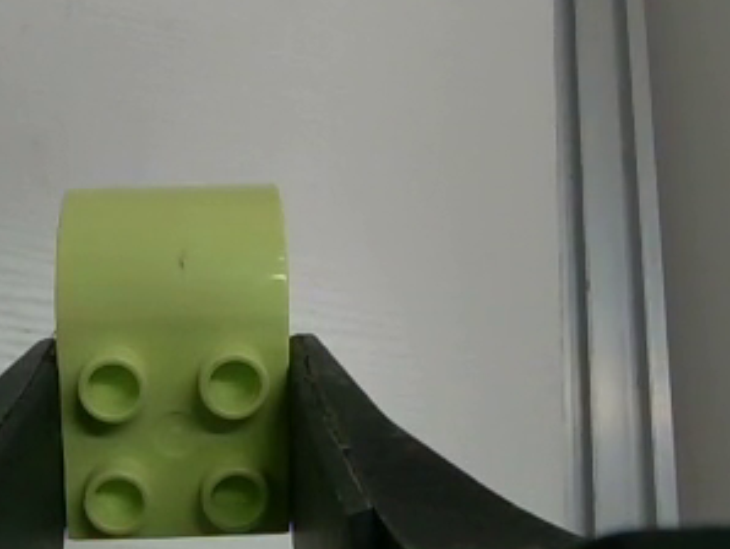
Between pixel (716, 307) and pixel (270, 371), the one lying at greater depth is pixel (716, 307).
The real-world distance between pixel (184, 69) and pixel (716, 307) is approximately 259 millimeters.
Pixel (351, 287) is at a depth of 392 millimeters.
